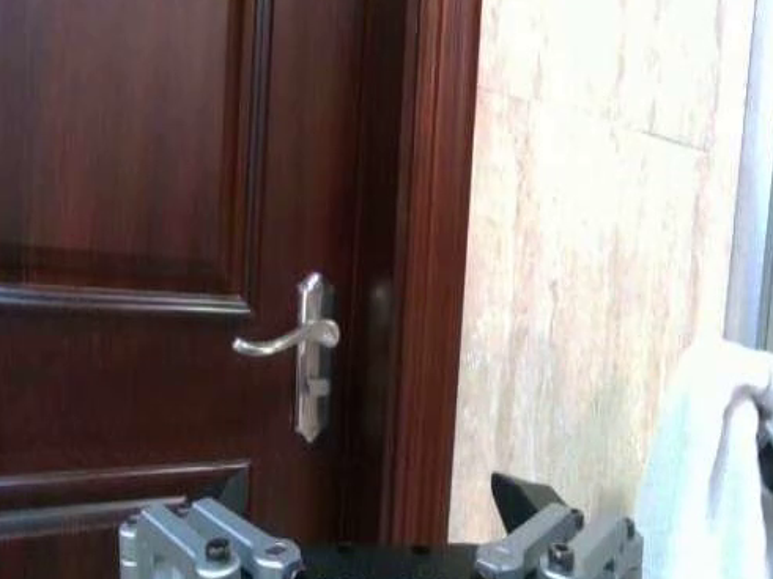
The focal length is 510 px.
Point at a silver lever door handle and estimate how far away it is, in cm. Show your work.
Location: (318, 332)
Endpoints: (233, 345), (339, 332)
Apparent size = sqrt((339 - 233)**2 + (345 - 332)**2) = 107 px
Actual size ~ 11.6 cm
Depth = focal length * actual size / apparent size = 510 * 11.6 / 107 = 55.3 cm
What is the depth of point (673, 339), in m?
0.714
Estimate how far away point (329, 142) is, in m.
0.597
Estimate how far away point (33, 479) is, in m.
0.498
